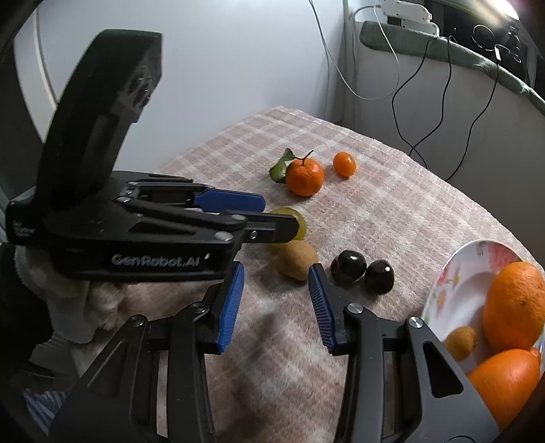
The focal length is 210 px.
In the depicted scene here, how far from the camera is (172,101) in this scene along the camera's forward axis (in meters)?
0.255

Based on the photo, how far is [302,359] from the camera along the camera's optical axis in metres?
0.110

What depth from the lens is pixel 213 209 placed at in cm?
15.7

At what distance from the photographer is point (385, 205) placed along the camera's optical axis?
0.185 meters

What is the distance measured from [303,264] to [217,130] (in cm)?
29.5

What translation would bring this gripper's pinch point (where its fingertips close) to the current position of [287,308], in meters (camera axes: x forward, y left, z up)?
(0.006, -0.008, -0.028)

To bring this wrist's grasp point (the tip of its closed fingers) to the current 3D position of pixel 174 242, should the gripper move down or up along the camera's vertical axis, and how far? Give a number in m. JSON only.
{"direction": "up", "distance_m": 0.027}

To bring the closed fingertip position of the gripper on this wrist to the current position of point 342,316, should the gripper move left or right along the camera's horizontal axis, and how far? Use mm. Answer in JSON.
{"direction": "right", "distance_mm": 26}

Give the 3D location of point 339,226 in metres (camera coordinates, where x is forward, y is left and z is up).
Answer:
(0.177, -0.057, -0.010)

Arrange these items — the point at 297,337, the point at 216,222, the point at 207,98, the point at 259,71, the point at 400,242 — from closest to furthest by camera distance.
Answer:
the point at 216,222 < the point at 297,337 < the point at 400,242 < the point at 207,98 < the point at 259,71

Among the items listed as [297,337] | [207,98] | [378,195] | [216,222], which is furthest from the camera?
[207,98]

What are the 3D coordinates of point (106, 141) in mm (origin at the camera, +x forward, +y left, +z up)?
(66, 73, 32)

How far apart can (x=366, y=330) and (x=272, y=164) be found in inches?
8.18

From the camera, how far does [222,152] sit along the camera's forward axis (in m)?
0.274

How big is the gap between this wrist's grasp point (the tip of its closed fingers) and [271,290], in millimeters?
25

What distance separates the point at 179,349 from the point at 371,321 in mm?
70

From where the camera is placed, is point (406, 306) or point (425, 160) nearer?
point (406, 306)

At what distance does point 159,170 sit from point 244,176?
13.9 cm

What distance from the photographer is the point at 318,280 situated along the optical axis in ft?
0.333

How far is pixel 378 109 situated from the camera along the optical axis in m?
0.453

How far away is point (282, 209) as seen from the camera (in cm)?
16.9

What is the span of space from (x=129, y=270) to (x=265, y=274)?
4.21 inches

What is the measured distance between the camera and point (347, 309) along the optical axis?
0.076 metres

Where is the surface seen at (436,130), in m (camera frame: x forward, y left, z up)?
(0.351, -0.381, 0.198)

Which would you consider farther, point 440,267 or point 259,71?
point 259,71

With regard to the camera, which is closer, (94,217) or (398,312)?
(94,217)

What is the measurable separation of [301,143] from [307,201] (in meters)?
0.105
